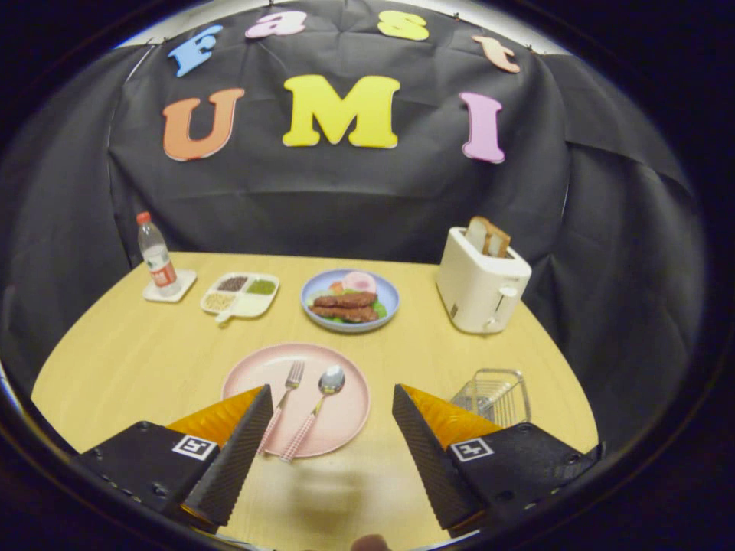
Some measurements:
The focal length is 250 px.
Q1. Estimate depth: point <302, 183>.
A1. 68.7 centimetres

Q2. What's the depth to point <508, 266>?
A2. 39.8 centimetres

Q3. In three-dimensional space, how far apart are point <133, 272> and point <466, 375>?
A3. 95.1 centimetres

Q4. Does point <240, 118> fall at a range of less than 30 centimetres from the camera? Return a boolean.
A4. false

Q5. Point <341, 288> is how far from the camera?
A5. 54.7 centimetres

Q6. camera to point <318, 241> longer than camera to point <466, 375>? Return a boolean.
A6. true

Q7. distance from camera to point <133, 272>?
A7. 51.7 centimetres

